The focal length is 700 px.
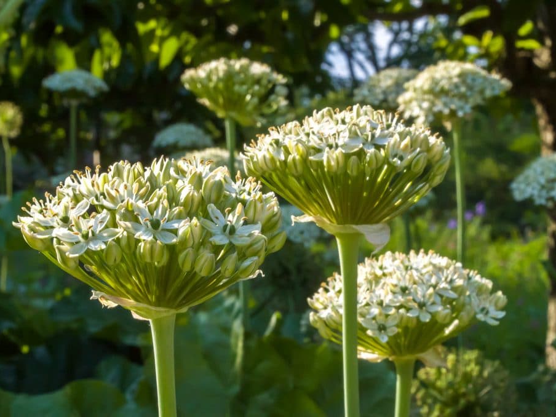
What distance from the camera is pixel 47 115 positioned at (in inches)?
205

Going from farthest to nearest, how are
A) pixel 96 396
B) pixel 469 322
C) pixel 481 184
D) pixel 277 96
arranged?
pixel 481 184
pixel 277 96
pixel 96 396
pixel 469 322

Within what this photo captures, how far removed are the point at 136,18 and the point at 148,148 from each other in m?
2.47

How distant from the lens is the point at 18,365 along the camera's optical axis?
2105 millimetres

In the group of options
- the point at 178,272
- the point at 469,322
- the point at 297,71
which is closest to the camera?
the point at 178,272

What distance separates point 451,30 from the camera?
466 centimetres

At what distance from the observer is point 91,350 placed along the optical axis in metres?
2.22

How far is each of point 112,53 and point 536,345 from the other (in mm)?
2673

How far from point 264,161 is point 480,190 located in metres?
11.4

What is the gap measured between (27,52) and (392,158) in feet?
9.91

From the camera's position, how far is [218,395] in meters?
1.40

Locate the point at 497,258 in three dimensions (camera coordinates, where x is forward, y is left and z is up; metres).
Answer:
(8.21, -2.58, -0.58)

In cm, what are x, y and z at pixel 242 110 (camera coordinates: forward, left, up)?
(192, 10, 27)

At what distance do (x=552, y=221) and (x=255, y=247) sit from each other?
2.43 m

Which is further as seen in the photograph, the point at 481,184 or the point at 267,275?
the point at 481,184

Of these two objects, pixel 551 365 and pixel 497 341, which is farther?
pixel 497 341

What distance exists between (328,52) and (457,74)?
325 centimetres

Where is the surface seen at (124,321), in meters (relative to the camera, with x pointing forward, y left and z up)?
(2.40, 0.52, -0.39)

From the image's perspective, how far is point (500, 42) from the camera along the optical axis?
2.94 m

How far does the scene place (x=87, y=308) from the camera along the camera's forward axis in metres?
2.45

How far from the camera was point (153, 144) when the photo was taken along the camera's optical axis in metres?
4.26

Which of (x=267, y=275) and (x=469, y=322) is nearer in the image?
(x=469, y=322)

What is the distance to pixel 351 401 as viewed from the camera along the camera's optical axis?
2.56 feet
